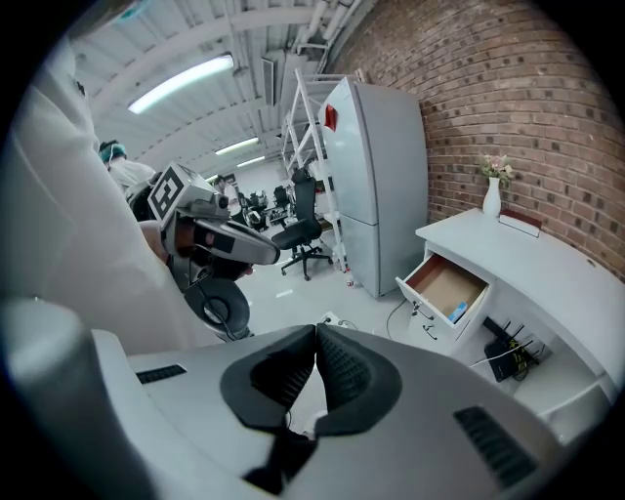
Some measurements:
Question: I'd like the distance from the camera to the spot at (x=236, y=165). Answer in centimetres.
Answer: It's 445.4 centimetres away.

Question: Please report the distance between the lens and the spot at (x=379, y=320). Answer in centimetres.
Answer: Maybe 106.1 centimetres.

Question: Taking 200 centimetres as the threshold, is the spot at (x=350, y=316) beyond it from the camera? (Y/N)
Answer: N

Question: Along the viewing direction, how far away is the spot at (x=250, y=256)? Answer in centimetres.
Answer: Depth: 16.9 centimetres.

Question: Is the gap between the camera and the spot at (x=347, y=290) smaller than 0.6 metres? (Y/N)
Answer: N

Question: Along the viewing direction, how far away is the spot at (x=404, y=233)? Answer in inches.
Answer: I'd say 40.6 inches.

